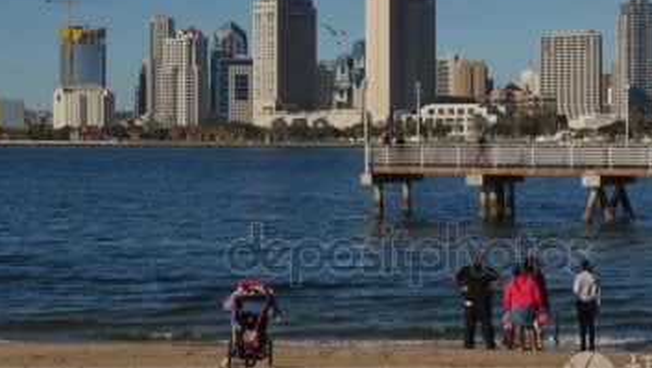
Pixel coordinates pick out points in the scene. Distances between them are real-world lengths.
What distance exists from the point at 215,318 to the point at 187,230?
3037cm

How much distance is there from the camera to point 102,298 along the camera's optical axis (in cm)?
3524

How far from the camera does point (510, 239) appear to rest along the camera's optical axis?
49.8 m

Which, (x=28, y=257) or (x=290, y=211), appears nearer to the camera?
(x=28, y=257)

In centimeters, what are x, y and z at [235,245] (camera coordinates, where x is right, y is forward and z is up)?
(-344, 5250, -232)

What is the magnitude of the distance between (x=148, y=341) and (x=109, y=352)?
2.69m

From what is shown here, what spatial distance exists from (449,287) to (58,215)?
42698 mm

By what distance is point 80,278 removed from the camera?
40618mm

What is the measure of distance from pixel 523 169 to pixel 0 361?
3408 centimetres

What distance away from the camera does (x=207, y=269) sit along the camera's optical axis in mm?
42814

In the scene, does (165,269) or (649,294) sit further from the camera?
(165,269)

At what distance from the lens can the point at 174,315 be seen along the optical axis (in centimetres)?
3152

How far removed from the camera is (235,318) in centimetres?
1989

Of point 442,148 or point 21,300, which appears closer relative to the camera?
point 21,300

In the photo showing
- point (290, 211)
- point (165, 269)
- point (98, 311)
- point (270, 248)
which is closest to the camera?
point (98, 311)

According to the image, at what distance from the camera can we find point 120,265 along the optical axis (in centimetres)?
4437

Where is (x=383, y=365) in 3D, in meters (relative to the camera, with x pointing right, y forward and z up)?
(0.91, 21.65, -2.86)

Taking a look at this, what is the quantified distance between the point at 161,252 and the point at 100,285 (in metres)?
10.8

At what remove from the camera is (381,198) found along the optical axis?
58.6 meters

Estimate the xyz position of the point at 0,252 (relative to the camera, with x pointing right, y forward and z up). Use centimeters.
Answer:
(-1182, 5069, -248)

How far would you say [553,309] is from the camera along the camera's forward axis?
30.3 m

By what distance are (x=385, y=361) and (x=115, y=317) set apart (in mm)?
10672

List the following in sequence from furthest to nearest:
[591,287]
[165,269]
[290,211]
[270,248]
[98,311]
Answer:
[290,211], [270,248], [165,269], [98,311], [591,287]
